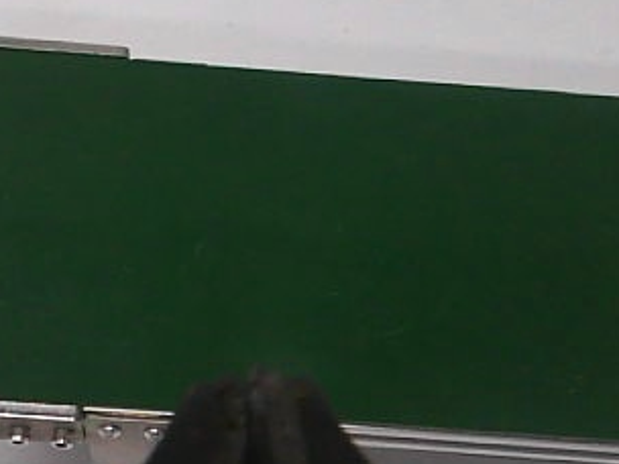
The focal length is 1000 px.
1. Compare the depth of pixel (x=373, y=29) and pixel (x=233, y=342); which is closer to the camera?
pixel (x=233, y=342)
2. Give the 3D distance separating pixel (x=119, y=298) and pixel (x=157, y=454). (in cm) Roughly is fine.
27 cm
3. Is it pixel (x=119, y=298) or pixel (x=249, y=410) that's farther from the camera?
pixel (x=119, y=298)
